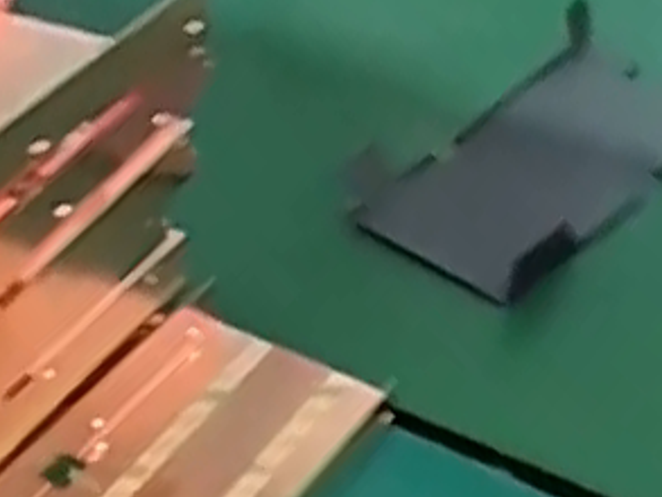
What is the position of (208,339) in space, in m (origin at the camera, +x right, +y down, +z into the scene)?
(-0.046, 0.034, 0.511)

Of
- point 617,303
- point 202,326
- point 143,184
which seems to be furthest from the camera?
point 617,303

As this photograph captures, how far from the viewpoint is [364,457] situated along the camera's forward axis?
1.489 ft

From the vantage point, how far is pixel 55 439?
45.1 centimetres

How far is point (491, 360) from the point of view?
1.761ft

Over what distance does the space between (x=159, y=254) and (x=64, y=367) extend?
56mm

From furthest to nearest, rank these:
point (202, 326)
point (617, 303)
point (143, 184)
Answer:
point (617, 303) > point (202, 326) > point (143, 184)

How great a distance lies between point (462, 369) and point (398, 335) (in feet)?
0.092

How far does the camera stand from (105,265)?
447mm

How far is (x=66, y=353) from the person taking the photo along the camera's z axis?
44.1 cm

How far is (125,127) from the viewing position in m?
0.423

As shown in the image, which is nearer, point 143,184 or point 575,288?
point 143,184

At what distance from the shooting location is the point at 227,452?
470mm

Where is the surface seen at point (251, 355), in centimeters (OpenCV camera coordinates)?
(-2.8, 3.9, 49.1)

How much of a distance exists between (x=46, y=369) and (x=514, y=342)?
0.624 ft

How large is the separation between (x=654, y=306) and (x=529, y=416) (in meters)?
0.075

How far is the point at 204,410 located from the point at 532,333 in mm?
138

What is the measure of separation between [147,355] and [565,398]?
6.75 inches

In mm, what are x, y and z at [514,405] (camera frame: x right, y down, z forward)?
(70, 61, 540)

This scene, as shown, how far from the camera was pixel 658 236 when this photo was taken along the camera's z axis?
0.578m

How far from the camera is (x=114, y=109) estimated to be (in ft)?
1.355

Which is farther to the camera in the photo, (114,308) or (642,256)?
(642,256)

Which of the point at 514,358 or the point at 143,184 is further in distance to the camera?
the point at 514,358
